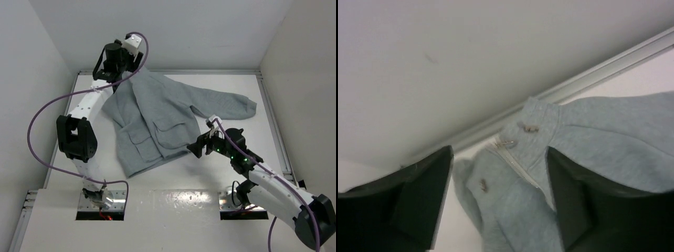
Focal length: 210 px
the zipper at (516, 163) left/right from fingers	26 millimetres to the right
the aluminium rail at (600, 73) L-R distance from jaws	218 millimetres to the right
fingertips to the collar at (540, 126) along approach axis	213 millimetres
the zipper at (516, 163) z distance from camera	426 millimetres
